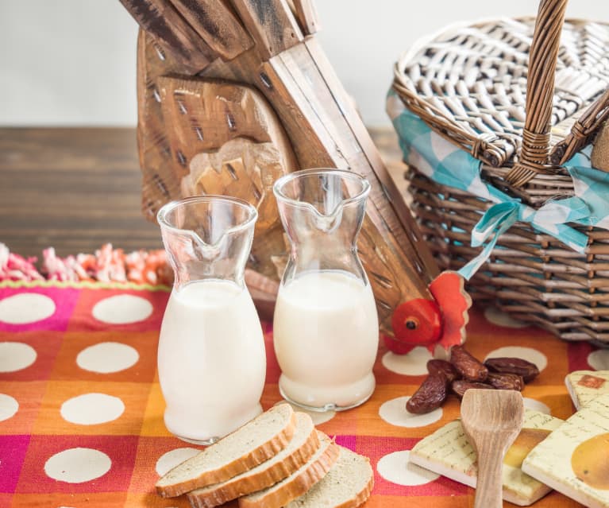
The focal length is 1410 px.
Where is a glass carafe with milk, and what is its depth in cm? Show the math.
Position in the image: (210, 319)
Endpoints: (208, 195), (210, 441)
Size in pixels = √((210 - 208)² + (441 - 195)²) = 246 px
Real size ≈ 16.9 cm
Distance from the camera = focal length × real size / size in pixels = 1410 × 16.9 / 246 = 96.9 cm
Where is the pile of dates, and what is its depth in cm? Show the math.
Position in the image: (468, 378)
Endpoints: (406, 403), (534, 365)
Size in pixels = √((534 - 406)² + (403 - 365)²) = 134 px
Real size ≈ 9.9 cm
Distance from the camera = focal length × real size / size in pixels = 1410 × 9.9 / 134 = 104.2 cm
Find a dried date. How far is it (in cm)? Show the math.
Position in the image: (513, 367)
Endpoints: (484, 362), (538, 372)
Size in pixels = √((538 - 484)² + (372 - 362)²) = 55 px
Real size ≈ 4.1 cm
Distance from the camera = focal length × real size / size in pixels = 1410 × 4.1 / 55 = 105.1 cm
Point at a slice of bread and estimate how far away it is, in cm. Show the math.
Position in the image: (233, 453)
Endpoints: (159, 493), (294, 418)
Size in pixels = √((294 - 159)² + (493 - 418)²) = 154 px
Real size ≈ 10.1 cm
Distance from the camera = focal length × real size / size in pixels = 1410 × 10.1 / 154 = 92.5 cm
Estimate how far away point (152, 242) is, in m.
1.322
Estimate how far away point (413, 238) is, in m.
1.106
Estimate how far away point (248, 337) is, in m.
0.974
